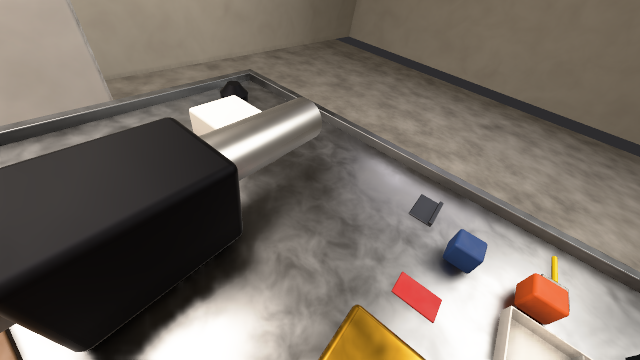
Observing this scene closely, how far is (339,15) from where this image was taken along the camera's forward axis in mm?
4790

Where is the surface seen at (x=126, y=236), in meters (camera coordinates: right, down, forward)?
(-0.209, 0.061, 0.266)

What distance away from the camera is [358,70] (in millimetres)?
3904

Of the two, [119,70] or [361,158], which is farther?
[119,70]

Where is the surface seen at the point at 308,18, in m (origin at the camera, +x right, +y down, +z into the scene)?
(-0.195, -2.745, 4.190)

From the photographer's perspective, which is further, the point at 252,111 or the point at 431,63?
the point at 431,63

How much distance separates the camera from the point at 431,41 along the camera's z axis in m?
4.526

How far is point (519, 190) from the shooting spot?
225.7 cm

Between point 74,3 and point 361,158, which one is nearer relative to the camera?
point 361,158

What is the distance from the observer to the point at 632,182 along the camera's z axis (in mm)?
2718

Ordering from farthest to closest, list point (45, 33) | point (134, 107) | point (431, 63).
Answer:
point (431, 63) → point (45, 33) → point (134, 107)

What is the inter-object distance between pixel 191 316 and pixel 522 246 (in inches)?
27.29

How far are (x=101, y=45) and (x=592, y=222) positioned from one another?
4655mm

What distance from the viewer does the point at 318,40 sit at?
4686mm

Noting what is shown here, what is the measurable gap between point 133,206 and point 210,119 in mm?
352

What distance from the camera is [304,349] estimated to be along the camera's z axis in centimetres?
35.7

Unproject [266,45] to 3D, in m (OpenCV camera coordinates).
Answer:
(-0.823, -2.070, 3.794)

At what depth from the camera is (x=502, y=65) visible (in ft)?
13.387

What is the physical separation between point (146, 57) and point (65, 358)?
10.450ft

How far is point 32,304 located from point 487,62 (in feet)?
17.881

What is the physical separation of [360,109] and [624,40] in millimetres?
3653

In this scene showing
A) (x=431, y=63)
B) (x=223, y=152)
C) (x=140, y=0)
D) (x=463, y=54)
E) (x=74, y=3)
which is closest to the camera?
(x=223, y=152)

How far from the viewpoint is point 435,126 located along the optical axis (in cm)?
292.1
